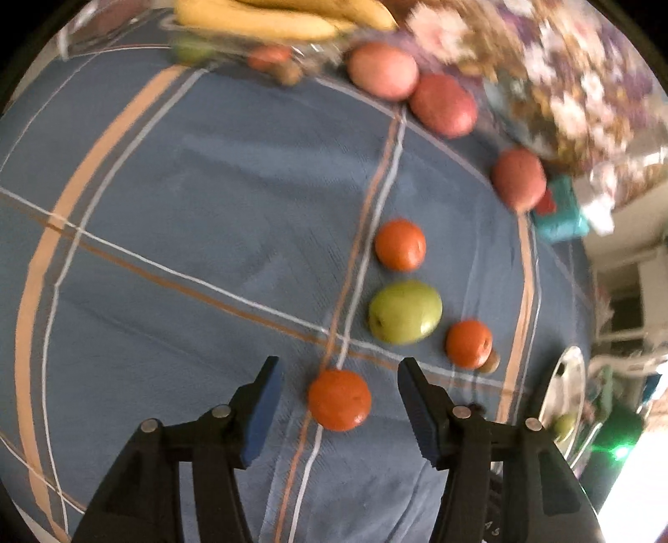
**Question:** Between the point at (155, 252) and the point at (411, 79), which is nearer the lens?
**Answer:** point at (155, 252)

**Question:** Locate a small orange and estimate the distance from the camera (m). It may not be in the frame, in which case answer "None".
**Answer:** (339, 398), 0.133 m

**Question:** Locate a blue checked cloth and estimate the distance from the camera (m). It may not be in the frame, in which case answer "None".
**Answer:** (188, 208), 0.135 m

